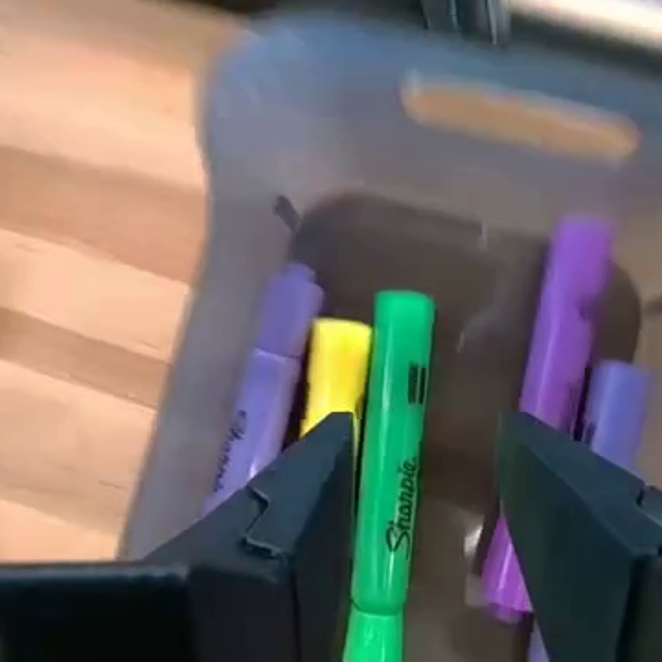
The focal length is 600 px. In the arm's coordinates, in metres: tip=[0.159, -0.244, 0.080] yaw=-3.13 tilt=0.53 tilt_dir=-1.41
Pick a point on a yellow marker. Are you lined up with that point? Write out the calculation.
Yellow marker: pixel (341, 339)
Spot straight below the gripper: (432, 431)
Gap right in the picture ≈ -0.027 m
Gap up in the picture ≈ 0.027 m
Picture right, in the arm's axes = (cos(yaw), sin(yaw)) = (cos(-3.13), sin(-3.13)) = (-1.000, -0.012)
Picture up, in the arm's axes = (-sin(yaw), cos(yaw)) = (0.012, -1.000)
Move = gap right · picture right + gap up · picture up = -0.027 · (-1.000, -0.012) + 0.027 · (0.012, -1.000) = (0.027, -0.027) m
New position = tip + move = (0.159, -0.244) + (0.027, -0.027) = (0.186, -0.271) m
Distance to move = √(0.027² + (-0.027)²) = 0.038 m
Lined up (within 0.02 m)? 0.038 ≥ 0.02, so no
